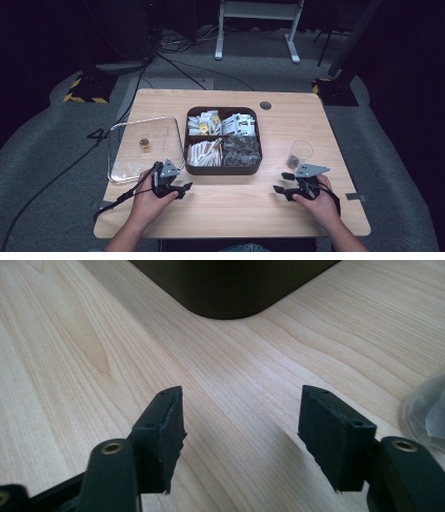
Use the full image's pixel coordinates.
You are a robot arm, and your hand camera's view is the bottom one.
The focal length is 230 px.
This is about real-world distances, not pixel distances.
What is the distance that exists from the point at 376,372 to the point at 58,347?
0.202m

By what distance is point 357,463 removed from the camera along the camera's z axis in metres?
0.068

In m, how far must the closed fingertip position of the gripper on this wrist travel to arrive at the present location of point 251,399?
0.016

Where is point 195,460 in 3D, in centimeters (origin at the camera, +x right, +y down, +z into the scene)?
(-1.3, 3.6, 11.0)

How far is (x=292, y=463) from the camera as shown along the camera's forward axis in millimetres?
107

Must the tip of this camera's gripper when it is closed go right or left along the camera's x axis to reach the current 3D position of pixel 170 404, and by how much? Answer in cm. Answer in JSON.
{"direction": "left", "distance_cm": 2.7}

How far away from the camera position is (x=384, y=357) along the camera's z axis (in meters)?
0.138

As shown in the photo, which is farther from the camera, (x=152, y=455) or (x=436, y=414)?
(x=436, y=414)

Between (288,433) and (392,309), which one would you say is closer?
(288,433)

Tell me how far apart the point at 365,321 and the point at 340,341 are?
0.028m

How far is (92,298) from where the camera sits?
0.178 metres

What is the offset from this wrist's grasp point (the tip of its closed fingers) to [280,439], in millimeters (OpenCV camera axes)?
(20, 20, 1)

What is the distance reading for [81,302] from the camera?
6.94 inches

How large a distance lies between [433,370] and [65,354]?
0.742ft

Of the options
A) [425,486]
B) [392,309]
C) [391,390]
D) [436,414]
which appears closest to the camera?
[425,486]

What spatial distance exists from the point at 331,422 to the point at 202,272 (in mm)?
108

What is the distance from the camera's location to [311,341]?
14.7 centimetres

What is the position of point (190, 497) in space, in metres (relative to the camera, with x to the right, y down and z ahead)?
(-0.014, 0.050, 0.101)

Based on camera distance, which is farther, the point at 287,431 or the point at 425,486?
the point at 287,431

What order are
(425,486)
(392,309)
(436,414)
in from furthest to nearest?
1. (392,309)
2. (436,414)
3. (425,486)

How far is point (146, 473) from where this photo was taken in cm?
6.8

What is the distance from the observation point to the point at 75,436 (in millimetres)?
118

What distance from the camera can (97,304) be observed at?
6.86 inches

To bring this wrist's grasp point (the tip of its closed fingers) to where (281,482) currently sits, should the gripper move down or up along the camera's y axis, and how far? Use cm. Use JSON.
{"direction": "down", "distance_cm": 3.7}

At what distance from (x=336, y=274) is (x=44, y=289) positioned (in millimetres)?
240

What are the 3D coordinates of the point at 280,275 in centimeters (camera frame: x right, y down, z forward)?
(3.8, -7.2, 14.7)

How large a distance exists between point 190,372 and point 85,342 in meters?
0.078
